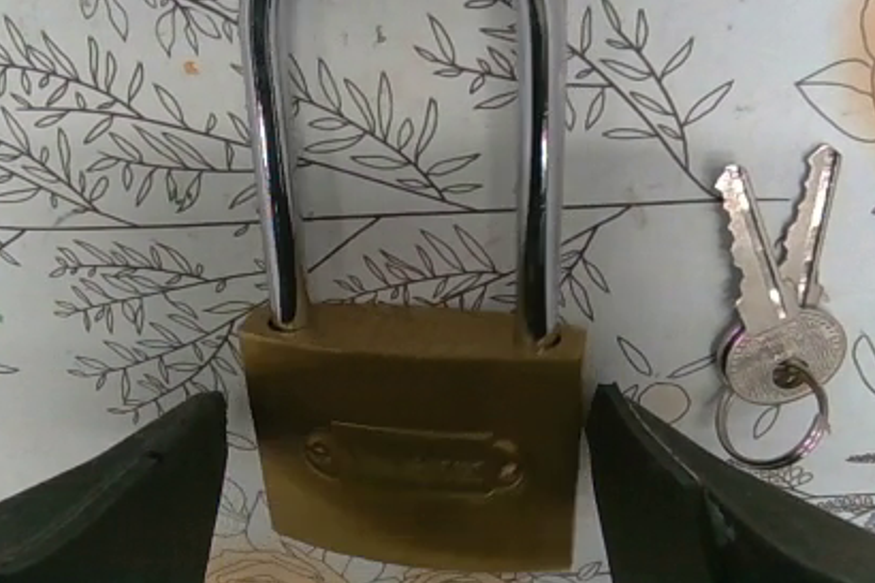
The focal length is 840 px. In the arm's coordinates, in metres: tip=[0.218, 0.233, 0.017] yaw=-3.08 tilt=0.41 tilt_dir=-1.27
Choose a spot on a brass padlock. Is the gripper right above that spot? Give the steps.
Brass padlock: at (419, 428)
Going straight down, the gripper lands at: (409, 416)
Offset right in the image ≈ 0.002 m
Offset up in the image ≈ 0.006 m
Image right, in the arm's axes = (cos(yaw), sin(yaw)) = (cos(-3.08), sin(-3.08)) = (-0.998, -0.062)
Image up, in the arm's axes = (-sin(yaw), cos(yaw)) = (0.062, -0.998)
Move = offset right × image right + offset up × image up = 0.002 × (-0.998, -0.062) + 0.006 × (0.062, -0.998) = (-0.002, -0.006) m
New position = tip + move = (0.218, 0.233) + (-0.002, -0.006) = (0.216, 0.227) m
Distance to move = √((-0.002)² + (-0.006)²) = 0.006 m
Lined up (within 0.02 m)? 0.006 < 0.02, so yes
